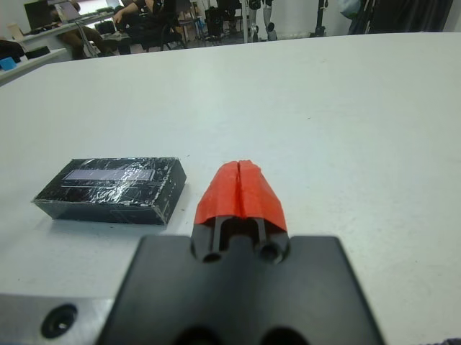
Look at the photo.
Next: overall length of the lid. Write numbers in words. One hundred seventeen millimetres
